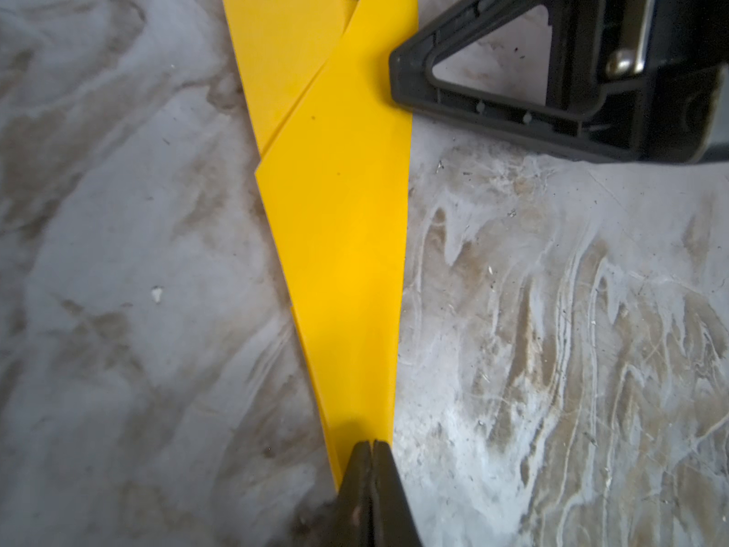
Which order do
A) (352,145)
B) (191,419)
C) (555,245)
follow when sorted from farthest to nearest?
(555,245), (352,145), (191,419)

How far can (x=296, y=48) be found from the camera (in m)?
0.111

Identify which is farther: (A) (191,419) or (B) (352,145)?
(B) (352,145)

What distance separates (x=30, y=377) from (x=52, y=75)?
74 millimetres

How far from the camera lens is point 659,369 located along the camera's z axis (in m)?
0.151

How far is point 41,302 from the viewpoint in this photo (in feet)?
0.256

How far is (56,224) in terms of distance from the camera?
0.082 m

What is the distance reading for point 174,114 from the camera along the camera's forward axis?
9.6 cm

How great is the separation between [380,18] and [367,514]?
15.5 centimetres

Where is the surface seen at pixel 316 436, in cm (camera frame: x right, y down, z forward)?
(-1.5, 4.7, 9.3)

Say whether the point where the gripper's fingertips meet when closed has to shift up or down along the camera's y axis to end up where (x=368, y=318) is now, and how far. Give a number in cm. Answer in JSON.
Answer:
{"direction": "up", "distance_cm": 4.1}

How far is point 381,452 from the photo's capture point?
8.5 centimetres

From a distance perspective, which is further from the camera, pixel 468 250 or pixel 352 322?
pixel 468 250

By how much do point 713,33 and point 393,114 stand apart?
0.283 feet

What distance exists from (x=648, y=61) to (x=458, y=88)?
48mm

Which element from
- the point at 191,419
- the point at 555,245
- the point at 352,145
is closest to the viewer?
the point at 191,419

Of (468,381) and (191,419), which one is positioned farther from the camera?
(468,381)

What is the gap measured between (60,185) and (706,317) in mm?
296

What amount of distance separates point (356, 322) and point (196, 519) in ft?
0.215

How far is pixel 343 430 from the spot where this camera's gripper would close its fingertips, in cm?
1.3

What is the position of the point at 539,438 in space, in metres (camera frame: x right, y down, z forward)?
(0.071, 0.063, 0.120)

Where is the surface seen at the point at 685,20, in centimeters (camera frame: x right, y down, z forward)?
(7.9, -5.8, 7.6)

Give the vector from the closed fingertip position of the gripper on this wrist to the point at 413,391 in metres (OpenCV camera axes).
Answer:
(0.015, -0.016, 0.014)

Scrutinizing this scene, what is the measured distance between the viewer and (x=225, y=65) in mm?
103

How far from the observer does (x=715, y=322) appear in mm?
174

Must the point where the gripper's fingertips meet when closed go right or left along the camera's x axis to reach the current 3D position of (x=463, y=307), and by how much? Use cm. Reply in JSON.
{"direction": "right", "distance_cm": 3.6}

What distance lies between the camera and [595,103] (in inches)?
3.45
